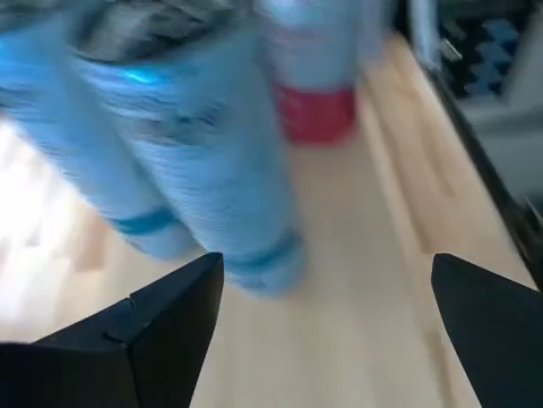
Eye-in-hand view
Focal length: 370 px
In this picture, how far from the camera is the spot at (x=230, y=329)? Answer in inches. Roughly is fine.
~8 inches
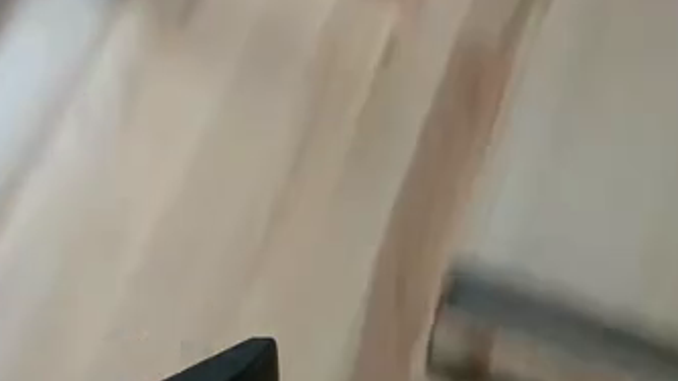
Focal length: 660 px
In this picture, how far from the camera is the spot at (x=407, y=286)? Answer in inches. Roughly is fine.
~16 inches
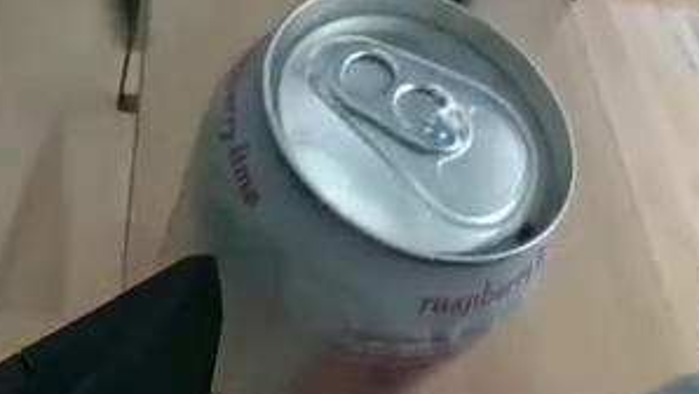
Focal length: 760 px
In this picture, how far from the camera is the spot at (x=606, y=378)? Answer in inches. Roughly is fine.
~10 inches
